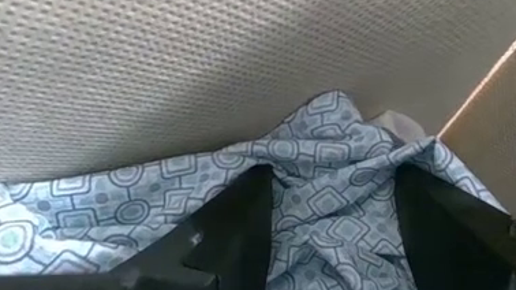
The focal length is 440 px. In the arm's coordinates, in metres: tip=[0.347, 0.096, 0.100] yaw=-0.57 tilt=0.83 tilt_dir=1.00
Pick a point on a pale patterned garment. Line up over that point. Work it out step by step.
Pale patterned garment: at (320, 188)
Going straight down, the gripper lands at: (337, 181)
Error right in the image ≈ -0.006 m
Error up in the image ≈ -0.002 m
Image right, in the arm's axes = (cos(yaw), sin(yaw)) = (cos(-0.57), sin(-0.57)) = (0.842, -0.540)
Image up, in the arm's axes = (-sin(yaw), cos(yaw)) = (0.540, 0.842)
Move = error right × image right + error up × image up = -0.006 × (0.842, -0.540) + (-0.002) × (0.540, 0.842) = (-0.006, 0.002) m
New position = tip + move = (0.347, 0.096) + (-0.006, 0.002) = (0.341, 0.098) m
Distance to move = √((-0.006)² + 0.002²) = 0.006 m
Lined up before the move (within 0.02 m)? 0.006 < 0.02, so yes
